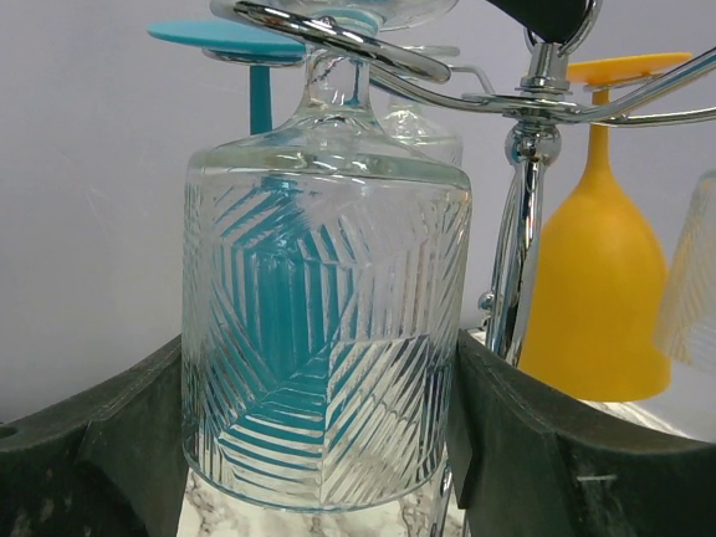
Query: Tell me the distance from the viewpoint to the spot at (174,463). Roughly is fine.
Result: Along the camera's viewing axis, the spot at (174,463) is 11 centimetres out.
Query: How far are the spot at (349,408) and the spot at (200,455) from each other? Roughly is fine.
Result: The distance separating the spot at (349,408) and the spot at (200,455) is roughly 4 centimetres.
Query: Need depth of the spot at (558,445) from the camera. Roughly is fine.
Result: From the viewpoint of this photo, the spot at (558,445) is 7 centimetres away.
Query: From the camera's point of view, which is nearer: the spot at (509,244) or the spot at (200,455)?
Result: In this photo, of the spot at (509,244) and the spot at (200,455), the one closer to the camera is the spot at (200,455).
Query: Can you see whether the spot at (673,41) or the spot at (346,497) is farther from the camera?
Result: Of the spot at (673,41) and the spot at (346,497), the more distant from the viewpoint is the spot at (673,41).
Query: Tell me if the spot at (349,408) is nearer to the camera than 5 centimetres. True or false?
Result: False
Query: Please estimate how far the spot at (174,463) lies from the spot at (673,41). Roughly is fine.
Result: From the spot at (174,463) to the spot at (673,41) it is 62 centimetres.
